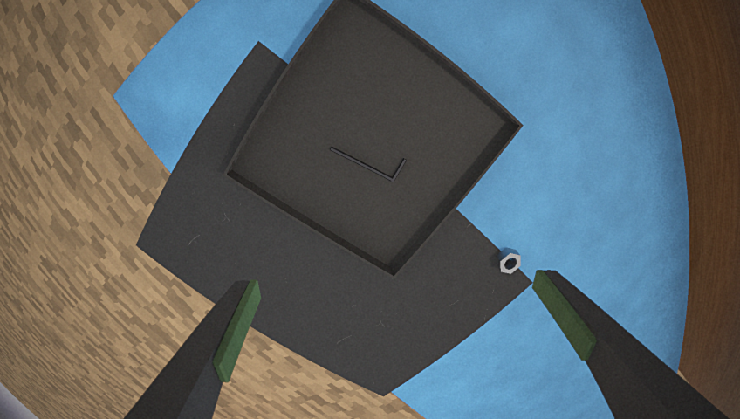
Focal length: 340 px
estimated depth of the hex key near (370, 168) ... 319 mm
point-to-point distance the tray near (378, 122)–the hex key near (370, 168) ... 43 mm
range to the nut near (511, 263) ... 374 mm
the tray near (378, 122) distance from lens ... 305 mm
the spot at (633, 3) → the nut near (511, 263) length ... 348 mm
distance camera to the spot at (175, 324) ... 1240 mm
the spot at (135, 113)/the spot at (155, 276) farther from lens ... the spot at (155, 276)
